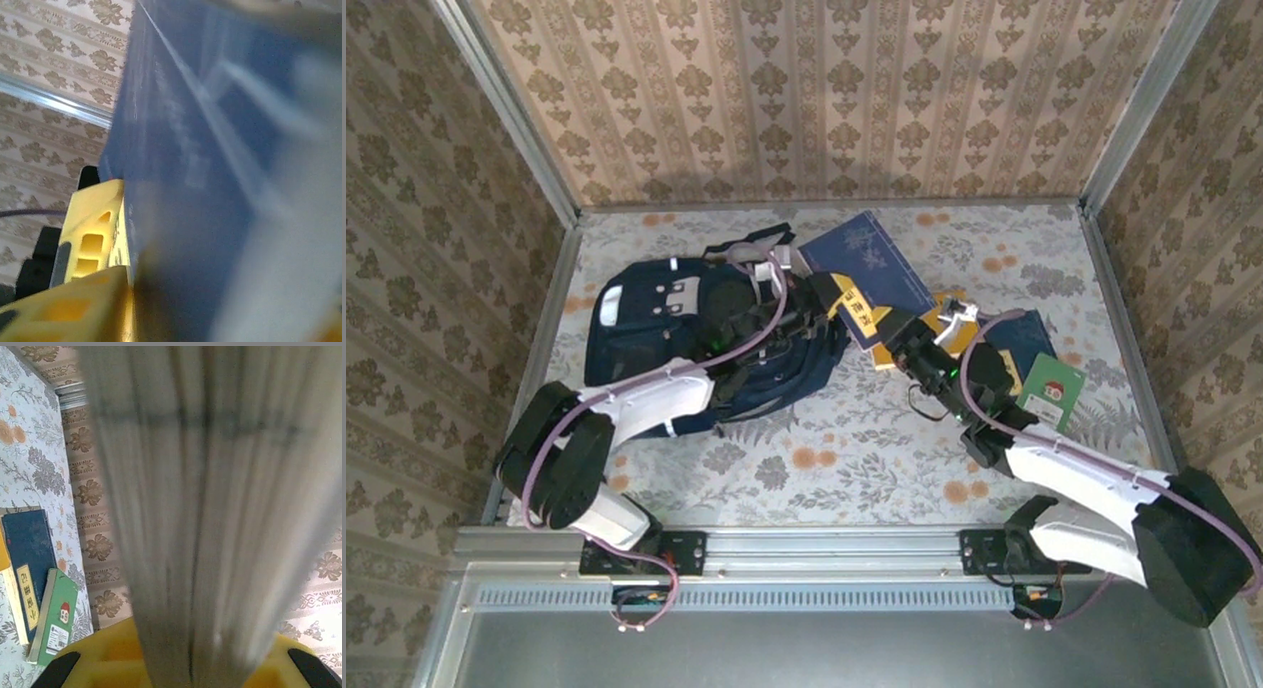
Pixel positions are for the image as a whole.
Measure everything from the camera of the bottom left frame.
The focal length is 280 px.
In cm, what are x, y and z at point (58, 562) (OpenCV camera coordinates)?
(-21.5, 8.7, 53.5)

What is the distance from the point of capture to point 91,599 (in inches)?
27.11

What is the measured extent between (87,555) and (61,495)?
178mm

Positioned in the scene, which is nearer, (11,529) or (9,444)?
(11,529)

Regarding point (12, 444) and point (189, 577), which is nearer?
point (189, 577)

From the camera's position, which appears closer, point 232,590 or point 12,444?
point 232,590

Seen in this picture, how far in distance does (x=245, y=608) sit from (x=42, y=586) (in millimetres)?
461

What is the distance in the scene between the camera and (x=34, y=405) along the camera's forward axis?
0.555m

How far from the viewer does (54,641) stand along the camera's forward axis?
435 mm

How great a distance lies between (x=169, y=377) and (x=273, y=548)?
0.041 metres

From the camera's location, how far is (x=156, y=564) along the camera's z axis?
0.204 feet

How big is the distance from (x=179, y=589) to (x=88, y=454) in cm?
71.5

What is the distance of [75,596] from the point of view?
520 millimetres

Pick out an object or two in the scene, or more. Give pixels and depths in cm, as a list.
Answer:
- green book [55, 621]: 44.4 cm
- dark blue book [30, 548]: 43.6 cm

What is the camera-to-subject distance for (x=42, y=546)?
1.558ft

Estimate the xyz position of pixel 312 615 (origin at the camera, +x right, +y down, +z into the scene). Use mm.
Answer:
(329, 230, 632)

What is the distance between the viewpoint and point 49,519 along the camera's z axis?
531 millimetres

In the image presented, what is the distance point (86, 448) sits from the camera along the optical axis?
722 millimetres
